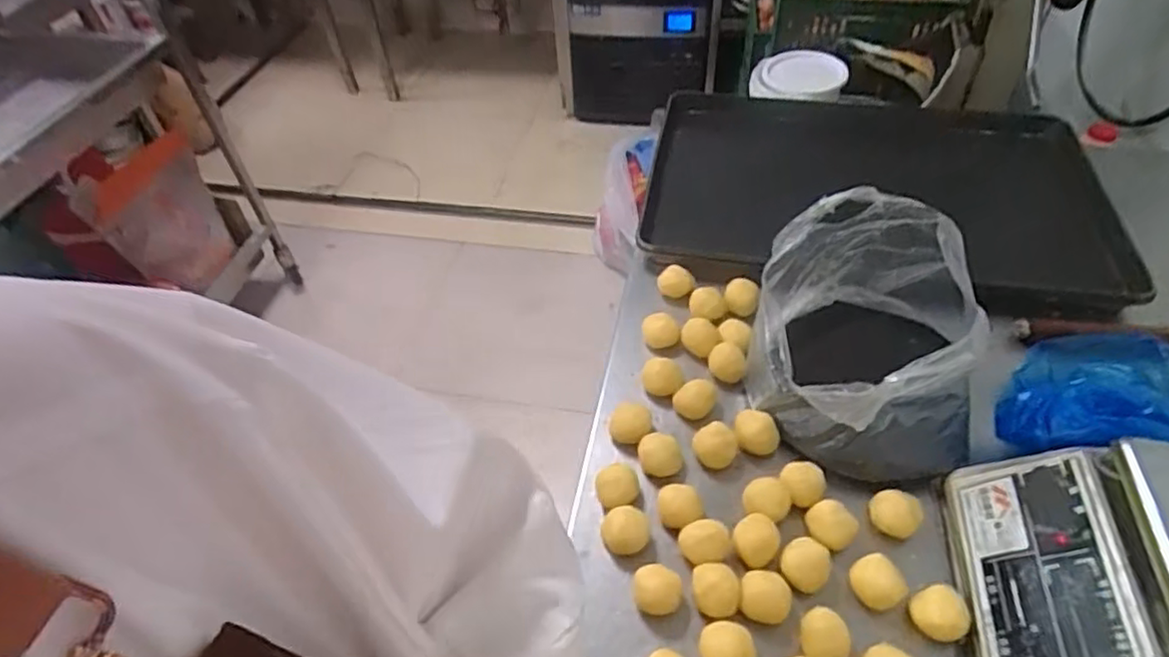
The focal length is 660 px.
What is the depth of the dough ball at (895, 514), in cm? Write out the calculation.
Endpoints: (868, 514), (923, 514)
True span: about 5.1 cm
Apparent span = 923 - 868 = 55 px
Distance from the camera = focal length * true span / apparent span = 660 * 5.1 / 55 = 61.2 cm
